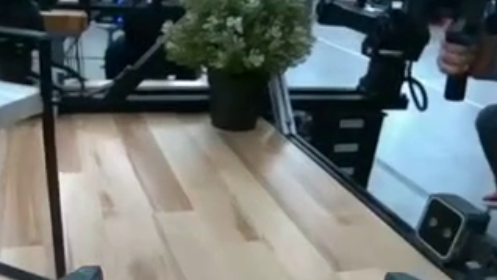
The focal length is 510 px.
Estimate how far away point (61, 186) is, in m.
0.526
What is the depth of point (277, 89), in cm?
74.1
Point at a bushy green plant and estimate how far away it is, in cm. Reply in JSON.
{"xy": [239, 33], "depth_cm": 60.7}
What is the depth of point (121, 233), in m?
0.452
